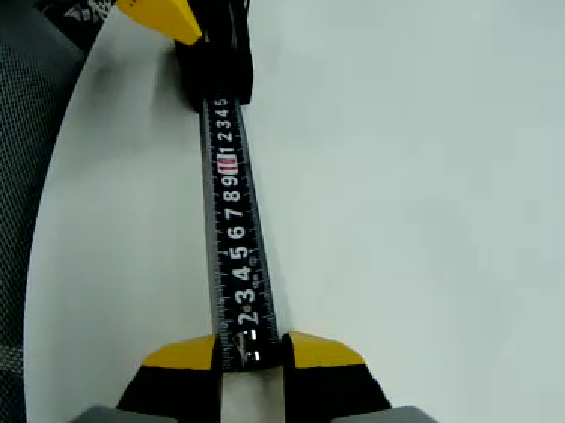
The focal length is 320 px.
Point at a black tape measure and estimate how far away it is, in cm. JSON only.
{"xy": [247, 333], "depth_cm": 11.0}
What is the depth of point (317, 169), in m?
0.170
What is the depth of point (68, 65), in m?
0.252
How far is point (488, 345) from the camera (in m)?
0.108
